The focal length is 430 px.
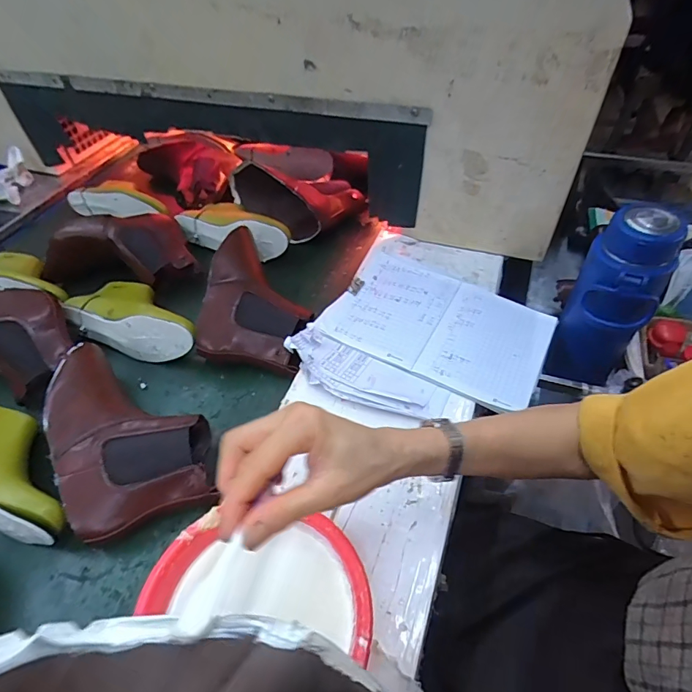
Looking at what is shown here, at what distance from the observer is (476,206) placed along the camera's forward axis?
0.72 meters

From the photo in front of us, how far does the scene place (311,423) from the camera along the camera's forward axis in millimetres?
291

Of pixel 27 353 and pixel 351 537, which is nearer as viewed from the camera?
pixel 351 537

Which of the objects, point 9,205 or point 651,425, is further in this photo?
point 9,205

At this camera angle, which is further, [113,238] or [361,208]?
[361,208]

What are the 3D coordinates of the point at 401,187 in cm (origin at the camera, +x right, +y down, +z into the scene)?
(9.5, -27.0, 73.0)

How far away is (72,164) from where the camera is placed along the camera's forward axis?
103.9 centimetres

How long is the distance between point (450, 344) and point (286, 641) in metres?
0.46

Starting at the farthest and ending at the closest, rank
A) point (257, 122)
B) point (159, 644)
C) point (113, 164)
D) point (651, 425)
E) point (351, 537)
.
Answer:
point (113, 164), point (257, 122), point (351, 537), point (651, 425), point (159, 644)

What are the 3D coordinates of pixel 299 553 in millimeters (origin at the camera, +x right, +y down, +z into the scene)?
(-43, 193, 399)

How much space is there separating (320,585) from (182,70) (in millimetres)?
847

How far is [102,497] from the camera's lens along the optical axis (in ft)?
1.54

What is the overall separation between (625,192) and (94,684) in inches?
97.16

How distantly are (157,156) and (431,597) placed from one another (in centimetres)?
106.0

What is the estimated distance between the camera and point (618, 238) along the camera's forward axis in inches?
20.93

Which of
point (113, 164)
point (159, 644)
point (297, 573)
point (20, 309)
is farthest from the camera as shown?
point (113, 164)

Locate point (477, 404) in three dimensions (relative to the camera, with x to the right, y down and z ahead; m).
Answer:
(0.172, 0.077, 0.560)

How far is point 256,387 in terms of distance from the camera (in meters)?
0.62

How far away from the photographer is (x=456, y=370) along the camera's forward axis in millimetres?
586

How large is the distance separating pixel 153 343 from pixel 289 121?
42.6 centimetres

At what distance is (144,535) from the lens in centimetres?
50.4

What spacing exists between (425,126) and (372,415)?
435 mm

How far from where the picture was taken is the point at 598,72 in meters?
0.52
